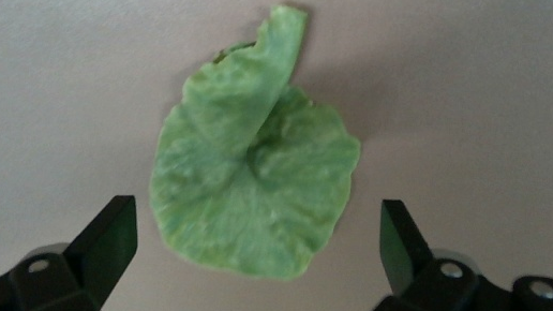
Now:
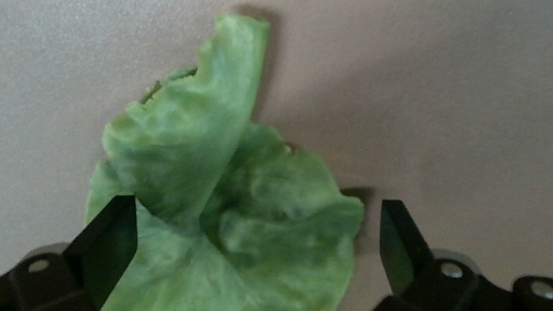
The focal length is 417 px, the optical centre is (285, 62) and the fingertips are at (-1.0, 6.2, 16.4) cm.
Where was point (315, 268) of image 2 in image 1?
[322, 194]
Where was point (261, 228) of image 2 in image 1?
[286, 161]
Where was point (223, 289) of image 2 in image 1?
[253, 206]
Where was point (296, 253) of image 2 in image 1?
[309, 182]
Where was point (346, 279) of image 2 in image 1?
[344, 202]
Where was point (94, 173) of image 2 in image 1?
[170, 114]
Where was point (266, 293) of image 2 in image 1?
[285, 210]
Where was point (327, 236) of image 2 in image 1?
[333, 170]
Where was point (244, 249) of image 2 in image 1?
[272, 177]
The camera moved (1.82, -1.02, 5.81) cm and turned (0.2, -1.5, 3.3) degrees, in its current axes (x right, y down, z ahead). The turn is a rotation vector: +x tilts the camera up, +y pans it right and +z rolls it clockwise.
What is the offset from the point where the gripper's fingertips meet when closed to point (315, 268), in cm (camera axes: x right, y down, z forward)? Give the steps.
In image 1: (322, 194)
Lens distortion: small
Without the rotation = (322, 194) rotated by (-0.2, 1.5, -3.3) degrees = (341, 193)
Shift in y = 193 - 268 = -75 px
Pixels from centre = 193 - 62 = 131 px
Depth = (focal length · move down - pixels from centre · move ahead) / shift = (417 · (-1.02) - 131 · 5.81) / (-75) = (-425.34 - 761.11) / (-75) = -1186.45 / (-75) = 15.8 cm
Right of the camera = (x - centre x) · depth / focal length = (315 - 285) · 15.8 / 417 = 1.1 cm
Down from the camera = (y - centre y) · depth / focal length = (268 - 62) · 15.8 / 417 = 7.8 cm
From the fingertips = (right, down, depth) - fingertips = (1.1, 7.8, 15.8) - (-1.0, 6.2, 16.4) = (2.1, 1.6, -0.6) cm
Between the fingers? maybe
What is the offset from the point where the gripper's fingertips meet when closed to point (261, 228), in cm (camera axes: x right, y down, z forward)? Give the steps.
In image 1: (286, 161)
Lens distortion: small
Without the rotation = (286, 161) rotated by (-0.2, 1.5, -3.3) degrees = (303, 162)
Shift in y = 162 - 228 = -66 px
Pixels from centre = 162 - 62 = 100 px
Depth = (focal length · move down - pixels from centre · move ahead) / shift = (417 · (-1.02) - 100 · 5.81) / (-66) = (-425.34 - 581) / (-66) = -1006.34 / (-66) = 15.2 cm
Right of the camera = (x - centre x) · depth / focal length = (261 - 285) · 15.2 / 417 = -0.9 cm
Down from the camera = (y - centre y) · depth / focal length = (228 - 62) · 15.2 / 417 = 6.1 cm
From the fingertips = (right, down, depth) - fingertips = (-0.9, 6.1, 15.2) - (-1.0, 6.2, 16.4) = (0.1, -0.1, -1.2) cm
Between the fingers? yes
